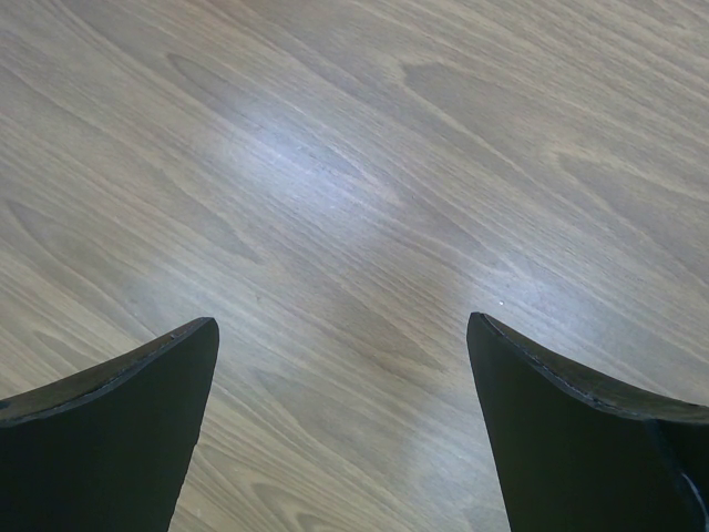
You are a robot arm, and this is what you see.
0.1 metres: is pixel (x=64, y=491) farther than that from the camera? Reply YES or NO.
NO
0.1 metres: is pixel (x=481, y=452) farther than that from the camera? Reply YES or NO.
YES
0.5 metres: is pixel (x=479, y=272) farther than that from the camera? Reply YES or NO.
NO
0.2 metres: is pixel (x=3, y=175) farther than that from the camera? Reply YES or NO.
YES
